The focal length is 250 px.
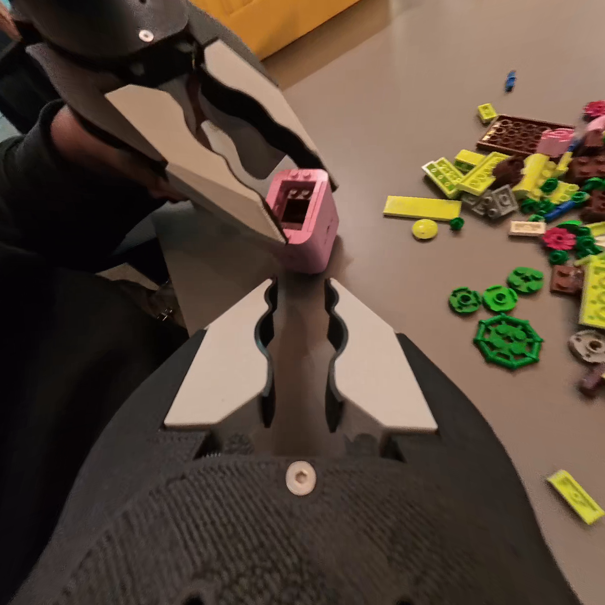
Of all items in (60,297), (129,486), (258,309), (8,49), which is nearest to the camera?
(129,486)

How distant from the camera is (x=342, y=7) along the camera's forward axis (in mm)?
311

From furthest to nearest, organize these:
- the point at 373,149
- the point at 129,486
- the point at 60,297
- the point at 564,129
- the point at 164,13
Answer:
the point at 373,149
the point at 60,297
the point at 564,129
the point at 164,13
the point at 129,486

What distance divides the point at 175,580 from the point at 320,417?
0.374 ft

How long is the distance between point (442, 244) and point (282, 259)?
105mm

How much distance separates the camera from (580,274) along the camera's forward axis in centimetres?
13.5

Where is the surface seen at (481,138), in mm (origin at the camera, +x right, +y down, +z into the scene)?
(129, -118, 183)

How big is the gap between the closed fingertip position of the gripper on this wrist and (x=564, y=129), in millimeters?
188

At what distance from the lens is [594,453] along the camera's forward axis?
0.111m

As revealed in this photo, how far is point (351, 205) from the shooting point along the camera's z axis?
0.198 m

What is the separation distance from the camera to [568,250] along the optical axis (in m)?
0.144

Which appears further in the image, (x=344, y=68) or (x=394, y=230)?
(x=344, y=68)

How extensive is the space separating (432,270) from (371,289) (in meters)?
0.040

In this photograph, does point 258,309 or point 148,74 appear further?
point 148,74

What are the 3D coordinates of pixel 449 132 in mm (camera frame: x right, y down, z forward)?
(116, -134, 201)

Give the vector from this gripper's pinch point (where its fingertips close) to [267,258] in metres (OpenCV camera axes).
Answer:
(-0.027, -0.020, 0.048)

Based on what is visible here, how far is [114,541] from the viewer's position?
42 mm

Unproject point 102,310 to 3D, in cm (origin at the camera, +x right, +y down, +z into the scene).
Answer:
(-15.2, 0.6, 19.3)

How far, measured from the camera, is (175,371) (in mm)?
77

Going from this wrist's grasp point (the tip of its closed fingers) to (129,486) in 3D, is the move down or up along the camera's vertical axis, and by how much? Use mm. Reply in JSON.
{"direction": "down", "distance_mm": 52}

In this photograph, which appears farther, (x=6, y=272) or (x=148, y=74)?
(x=6, y=272)

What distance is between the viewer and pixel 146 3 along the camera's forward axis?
4.96 inches

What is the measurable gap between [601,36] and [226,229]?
0.333m

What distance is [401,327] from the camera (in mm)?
153

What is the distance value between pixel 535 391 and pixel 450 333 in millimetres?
45

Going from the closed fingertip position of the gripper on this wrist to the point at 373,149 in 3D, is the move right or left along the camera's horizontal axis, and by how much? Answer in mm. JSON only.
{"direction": "right", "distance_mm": 60}

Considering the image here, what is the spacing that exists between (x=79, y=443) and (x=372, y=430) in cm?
16.3
